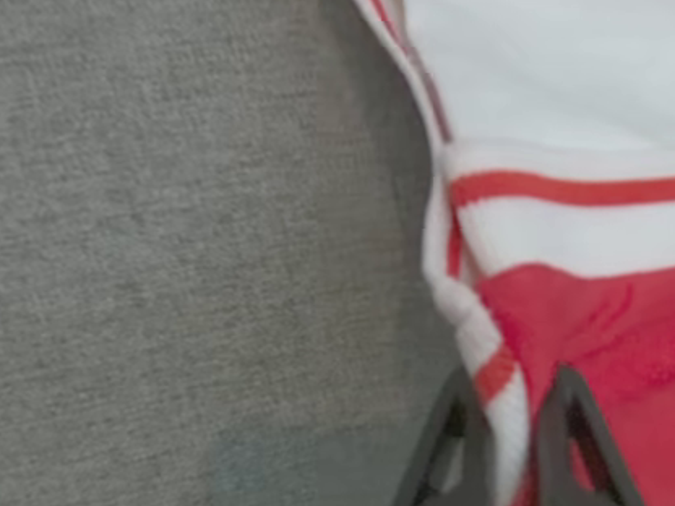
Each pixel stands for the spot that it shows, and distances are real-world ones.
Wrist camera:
**Question:** distance from the spot at 313,49 to the spot at 190,127?
**Answer:** It comes to 2.8 cm.

**Question:** Calculate the distance from the spot at 197,317 to the spot at 83,406.
**Answer:** It comes to 2.5 cm.

**Question:** How far is the spot at 96,109 from the spot at 260,278?
**Answer:** 4.1 cm

**Question:** Along the viewing direction, how far away is the spot at 190,127?
**Answer:** Somewhere near 15.9 cm.

**Question:** I'd like the distance from the camera to the spot at 83,406.
**Answer:** Estimated at 15.3 cm.

**Question:** how far away is the spot at 197,317 from the camera in this shot
**Answer:** 15.7 cm, roughly.

